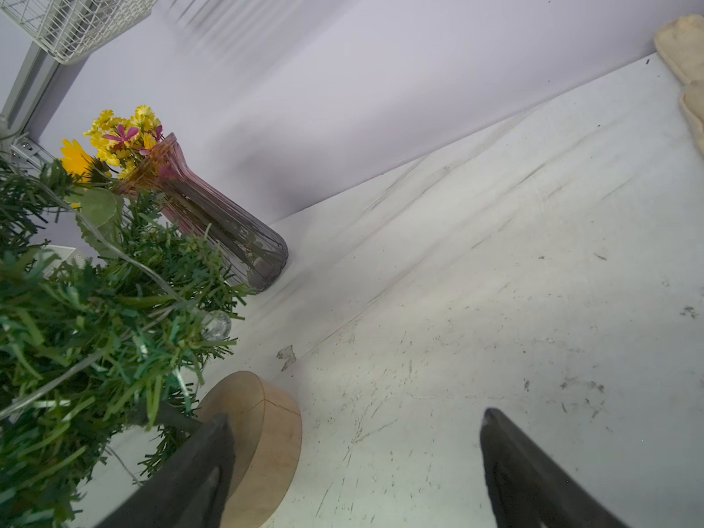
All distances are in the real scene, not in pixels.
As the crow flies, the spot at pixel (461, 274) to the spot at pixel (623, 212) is 12.4 cm.
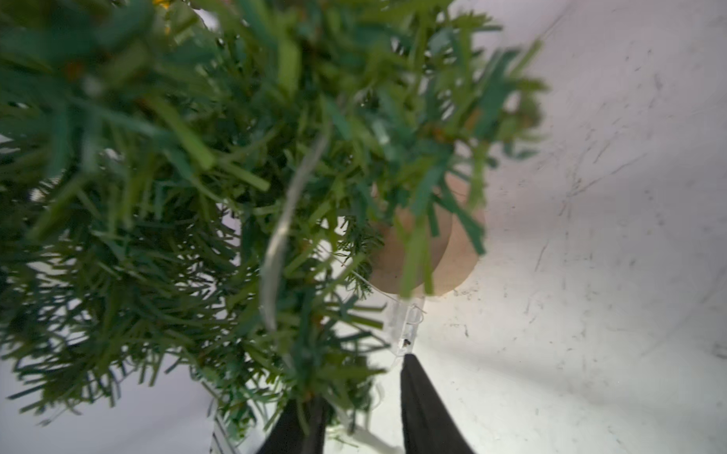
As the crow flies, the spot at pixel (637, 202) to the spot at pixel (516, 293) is 8.2 cm.
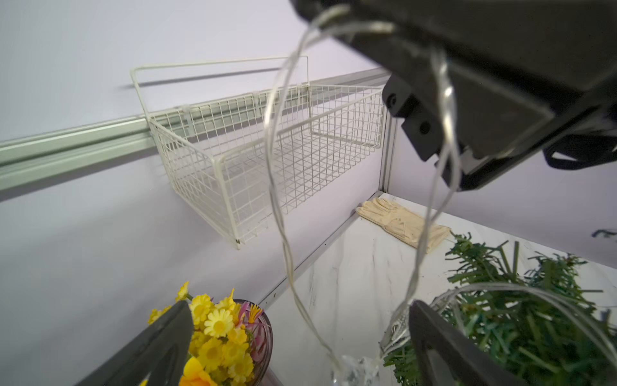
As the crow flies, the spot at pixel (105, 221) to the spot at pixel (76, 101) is 12.3 cm.
